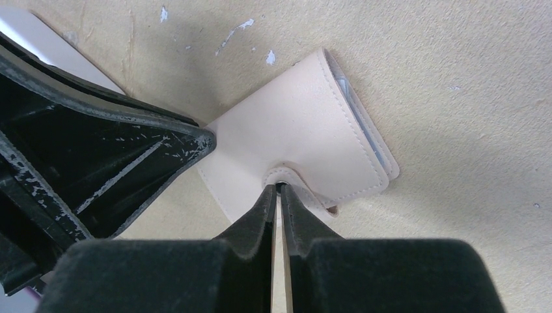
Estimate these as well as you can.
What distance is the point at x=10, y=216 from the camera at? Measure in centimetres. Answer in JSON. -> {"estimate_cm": 9.2}
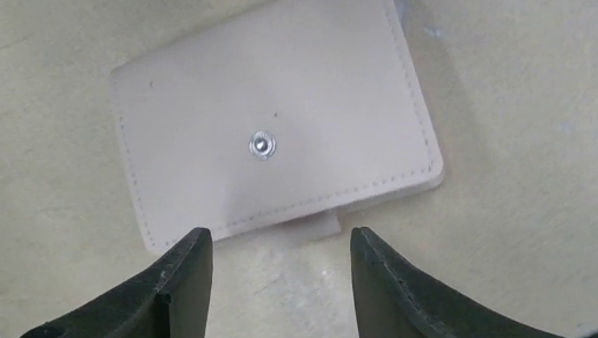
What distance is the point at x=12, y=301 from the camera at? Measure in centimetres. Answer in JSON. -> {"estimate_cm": 22.7}
